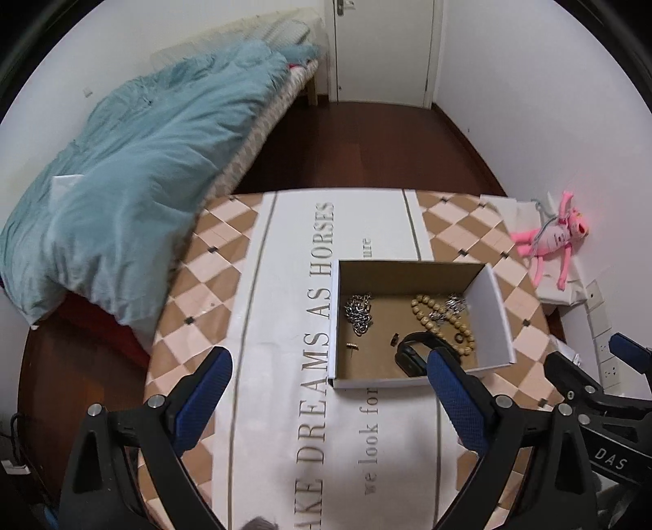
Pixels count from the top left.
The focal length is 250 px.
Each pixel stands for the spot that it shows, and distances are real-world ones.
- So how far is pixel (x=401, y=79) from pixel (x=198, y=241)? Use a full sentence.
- The vector from pixel (x=401, y=79) to pixel (x=198, y=241) has a length of 2.204 m.
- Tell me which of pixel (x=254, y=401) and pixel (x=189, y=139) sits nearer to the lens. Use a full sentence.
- Of the two, pixel (x=254, y=401) and pixel (x=189, y=139), the one nearest the camera is pixel (x=254, y=401).
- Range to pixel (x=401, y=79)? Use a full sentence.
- As far as I can tell, pixel (x=401, y=79) is 1.577 m from the camera.
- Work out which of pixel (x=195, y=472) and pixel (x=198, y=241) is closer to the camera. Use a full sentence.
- Between pixel (x=198, y=241) and pixel (x=195, y=472), the nearer to the camera turns out to be pixel (x=195, y=472).
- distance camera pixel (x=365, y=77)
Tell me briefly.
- The range from the camera to pixel (x=365, y=77) is 1.606 m.
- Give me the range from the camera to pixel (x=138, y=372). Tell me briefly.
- From the lens, pixel (x=138, y=372) is about 0.676 m away.
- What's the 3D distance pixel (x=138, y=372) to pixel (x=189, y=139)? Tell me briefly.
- Going straight from pixel (x=138, y=372) to pixel (x=189, y=139) covers 0.809 m.
